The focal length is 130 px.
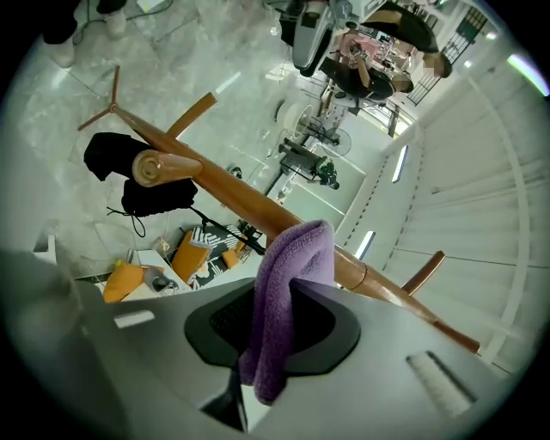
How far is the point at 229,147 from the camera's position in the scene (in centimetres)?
147.5

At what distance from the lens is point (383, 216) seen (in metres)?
2.379

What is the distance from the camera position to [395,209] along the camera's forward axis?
6.863 feet

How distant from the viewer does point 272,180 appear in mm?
3686

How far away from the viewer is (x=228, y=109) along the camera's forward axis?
1065 mm

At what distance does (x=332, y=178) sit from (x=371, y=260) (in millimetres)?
1720

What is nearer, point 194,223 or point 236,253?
point 194,223

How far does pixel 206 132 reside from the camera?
105.8 cm

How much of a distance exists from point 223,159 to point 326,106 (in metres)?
3.778

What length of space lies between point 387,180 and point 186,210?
4571 millimetres

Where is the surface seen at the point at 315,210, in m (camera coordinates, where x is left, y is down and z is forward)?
(-1.211, -0.176, 3.839)

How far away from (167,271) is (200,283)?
604 millimetres

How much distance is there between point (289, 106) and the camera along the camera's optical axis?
5.447 ft

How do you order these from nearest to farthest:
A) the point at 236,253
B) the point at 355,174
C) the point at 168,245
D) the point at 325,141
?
the point at 168,245
the point at 236,253
the point at 325,141
the point at 355,174

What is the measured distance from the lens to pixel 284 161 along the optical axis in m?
3.354

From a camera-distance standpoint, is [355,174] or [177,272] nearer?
[177,272]

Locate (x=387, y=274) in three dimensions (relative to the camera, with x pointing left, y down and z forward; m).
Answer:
(-1.664, 0.877, 1.502)
